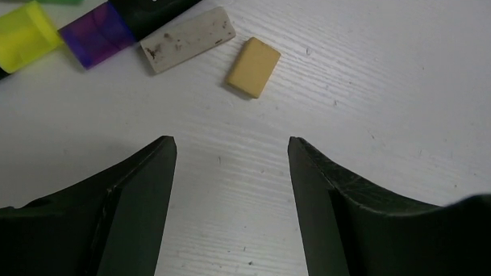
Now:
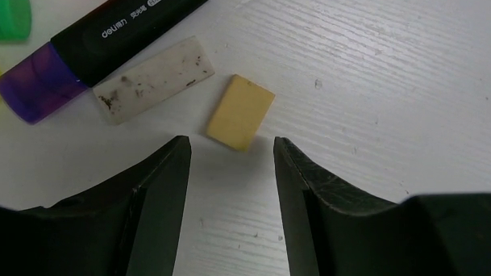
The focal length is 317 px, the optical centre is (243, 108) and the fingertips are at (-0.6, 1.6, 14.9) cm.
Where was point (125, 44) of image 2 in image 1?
[169, 8]
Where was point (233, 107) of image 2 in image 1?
[251, 61]
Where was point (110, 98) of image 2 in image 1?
[154, 50]
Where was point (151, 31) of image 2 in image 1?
[189, 0]
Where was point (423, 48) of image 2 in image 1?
[381, 29]
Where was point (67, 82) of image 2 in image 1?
[121, 34]
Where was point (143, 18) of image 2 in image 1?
out of view
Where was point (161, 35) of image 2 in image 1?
[194, 4]
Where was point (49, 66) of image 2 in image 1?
[107, 20]
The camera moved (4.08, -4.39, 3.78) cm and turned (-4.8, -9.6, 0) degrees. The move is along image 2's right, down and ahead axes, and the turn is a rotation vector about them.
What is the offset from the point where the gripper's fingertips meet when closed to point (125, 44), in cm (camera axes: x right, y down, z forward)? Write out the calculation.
Match in image 1: (169, 8)
Lens distortion: small
Without the rotation = (169, 8) rotated by (4.8, 9.6, 0) degrees = (222, -19)
Disparity in x = 222 − 125 = 97 px
Pixels from centre = 222 − 243 = -21 px
Depth = (focal length × move right − pixels from centre × move ahead) / disparity = (317 × 4.08 − (-21) × 3.78) / 97 = (1293.36 − (-79.38)) / 97 = 1372.74 / 97 = 14.2 cm
Right of the camera = (x − centre x) × depth / focal length = (125 − 243) × 14.2 / 317 = -5.3 cm
Down from the camera = (y − centre y) × depth / focal length = (44 − 108) × 14.2 / 317 = -2.9 cm
Offset = (right, down, depth) − fingertips = (-5.3, -2.9, 14.2) − (-0.6, 1.6, 14.9) = (-4.7, -4.5, -0.7) cm
Between the fingers? no
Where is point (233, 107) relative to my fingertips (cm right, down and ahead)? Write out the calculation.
Match in image 1: (251, 61)
Lens distortion: small
Without the rotation = (251, 61) rotated by (4.8, 9.6, 0) degrees = (305, 32)
Disparity in y = 32 − 107 = -75 px
Pixels from centre = 32 − 108 = -76 px
Depth = (focal length × move down − pixels from centre × move ahead) / disparity = (317 × (-4.39) − (-76) × 3.78) / (-75) = (-1391.63 − (-287.28)) / (-75) = -1104.35 / (-75) = 14.7 cm
Right of the camera = (x − centre x) × depth / focal length = (233 − 243) × 14.7 / 317 = -0.5 cm
Down from the camera = (y − centre y) × depth / focal length = (107 − 108) × 14.7 / 317 = 0.0 cm
Offset = (right, down, depth) − fingertips = (-0.5, 0.0, 14.7) − (-0.6, 1.6, 14.9) = (0.1, -1.6, -0.2) cm
Between the fingers? maybe
